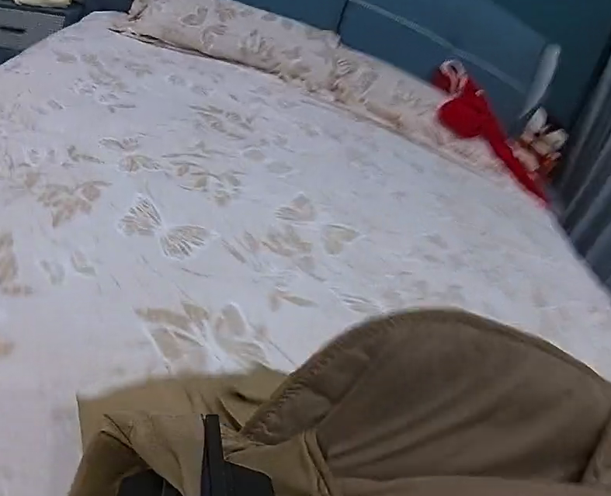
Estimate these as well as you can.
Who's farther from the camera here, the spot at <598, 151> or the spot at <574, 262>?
The spot at <598, 151>.
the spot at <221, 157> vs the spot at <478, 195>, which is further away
The spot at <478, 195>.
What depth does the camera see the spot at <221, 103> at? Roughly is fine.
Roughly 1.0 m.
